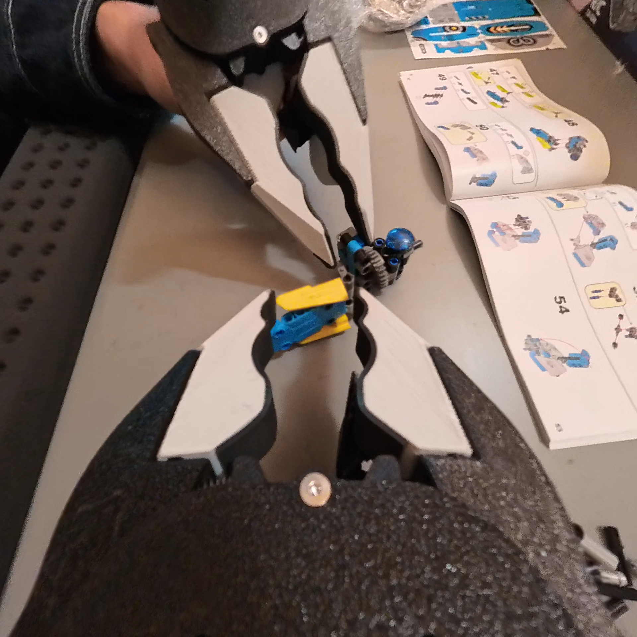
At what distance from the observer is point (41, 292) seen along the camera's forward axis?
0.585 ft

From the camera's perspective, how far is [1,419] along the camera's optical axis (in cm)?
14.9

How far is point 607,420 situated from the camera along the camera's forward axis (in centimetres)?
15.4

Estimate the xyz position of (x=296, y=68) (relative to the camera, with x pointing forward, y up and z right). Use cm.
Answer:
(14.5, 13.5, -1.2)

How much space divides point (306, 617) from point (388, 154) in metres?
0.29

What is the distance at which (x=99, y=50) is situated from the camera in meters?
0.20

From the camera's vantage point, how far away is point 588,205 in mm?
196

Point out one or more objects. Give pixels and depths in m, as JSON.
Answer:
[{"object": "yellow-and-blue brick assembly", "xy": [312, 315], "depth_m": 0.152}, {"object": "sticker sheet", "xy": [482, 31], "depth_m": 0.316}]

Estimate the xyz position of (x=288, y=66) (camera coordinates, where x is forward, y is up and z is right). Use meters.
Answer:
(0.145, 0.136, -0.016)

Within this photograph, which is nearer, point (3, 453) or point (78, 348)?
point (3, 453)

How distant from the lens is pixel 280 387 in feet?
0.56

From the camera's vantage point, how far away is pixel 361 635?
3.6 centimetres

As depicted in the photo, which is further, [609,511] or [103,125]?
[103,125]

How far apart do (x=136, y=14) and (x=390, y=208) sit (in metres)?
0.22

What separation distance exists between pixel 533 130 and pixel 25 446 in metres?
0.42

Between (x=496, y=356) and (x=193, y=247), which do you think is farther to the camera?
(x=193, y=247)

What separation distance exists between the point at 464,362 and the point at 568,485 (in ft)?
0.26

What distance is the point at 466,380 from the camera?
8.0 cm
